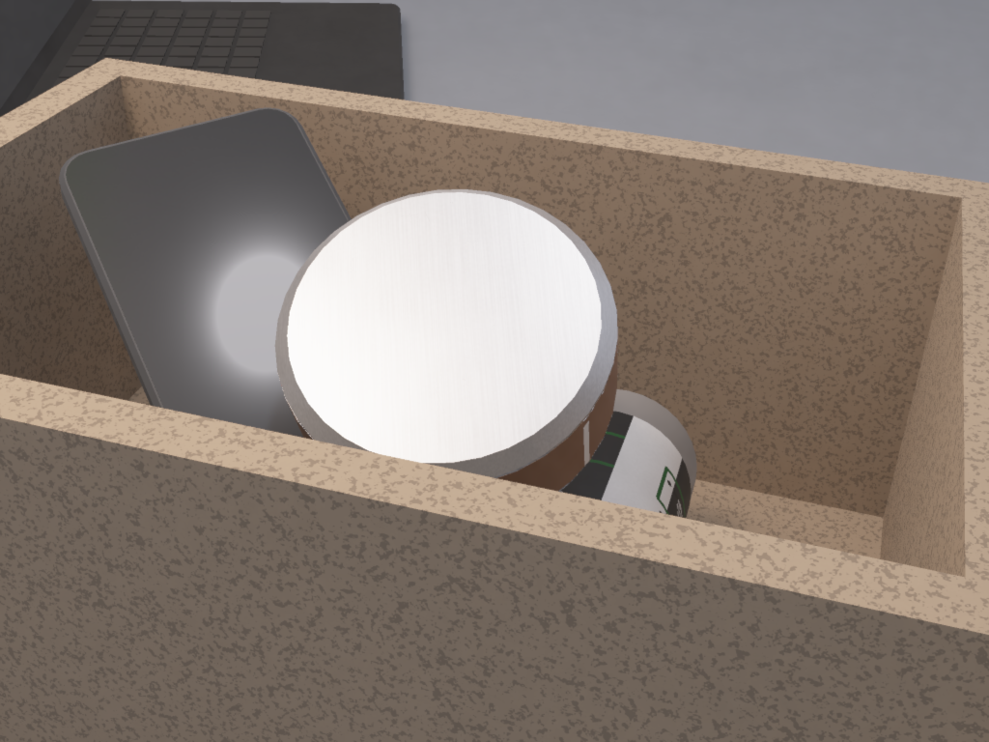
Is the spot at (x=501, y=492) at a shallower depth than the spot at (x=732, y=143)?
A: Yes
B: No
A

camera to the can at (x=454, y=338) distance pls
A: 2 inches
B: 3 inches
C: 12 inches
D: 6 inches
C

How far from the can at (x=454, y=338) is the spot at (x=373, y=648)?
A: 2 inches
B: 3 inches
B

